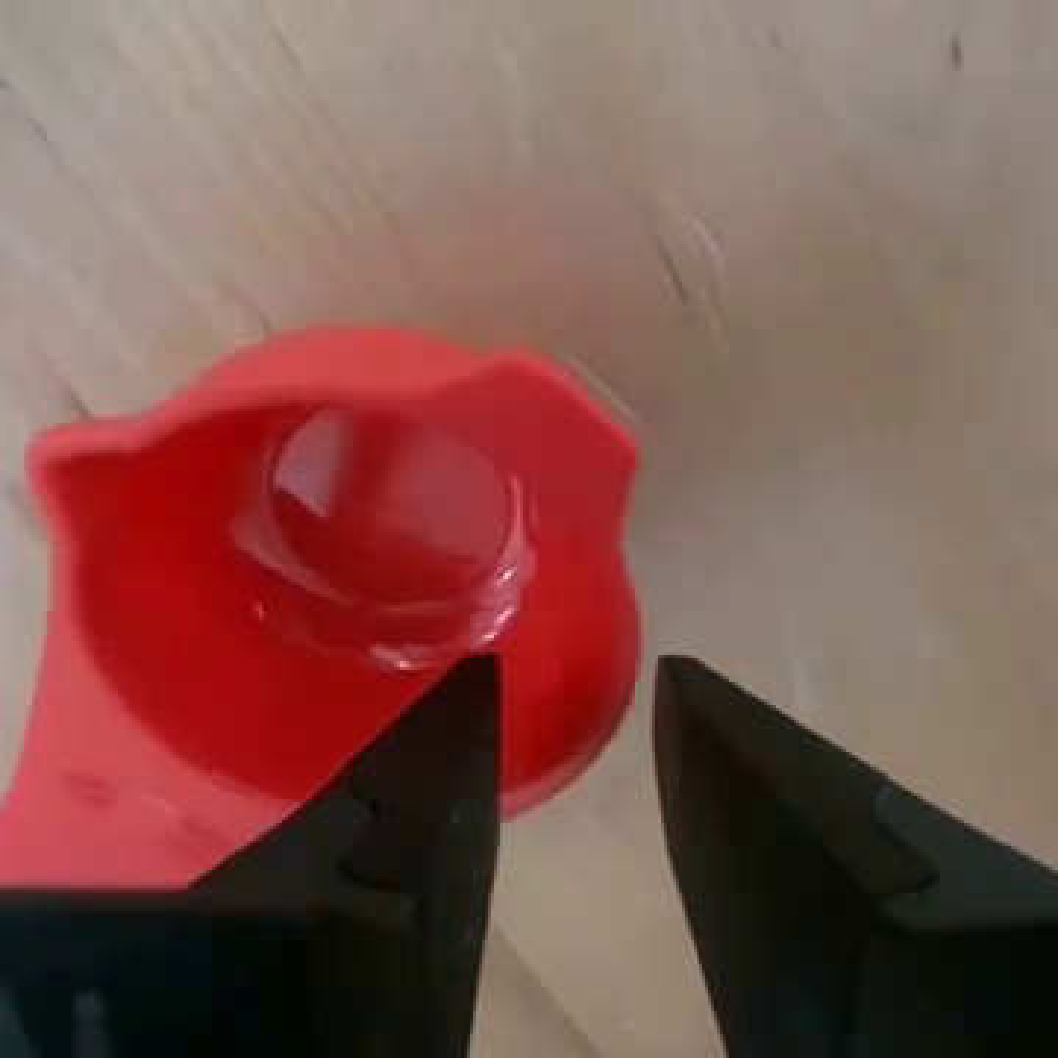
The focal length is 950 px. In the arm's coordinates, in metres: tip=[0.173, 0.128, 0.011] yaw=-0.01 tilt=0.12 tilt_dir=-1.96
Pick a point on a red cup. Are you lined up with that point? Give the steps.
Red cup: pixel (318, 589)
Where the gripper would land: (585, 686)
Error right in the picture ~ -0.034 m
Error up in the picture ~ 0.002 m
Picture right, in the arm's axes = (cos(yaw), sin(yaw)) = (cos(-0.01), sin(-0.01)) = (1.000, -0.010)
Picture up, in the arm's axes = (-sin(yaw), cos(yaw)) = (0.010, 1.000)
Move = error right * picture right + error up * picture up = -0.034 * (1.000, -0.010) + 0.002 * (0.010, 1.000) = (-0.034, 0.002) m
Goal = tip + move = (0.173, 0.128) + (-0.034, 0.002) = (0.139, 0.130) m
Distance to move = sqrt((-0.034)**2 + 0.002**2) = 0.034 m
Lined up (within 0.02 m)? 0.034 >= 0.02, so no
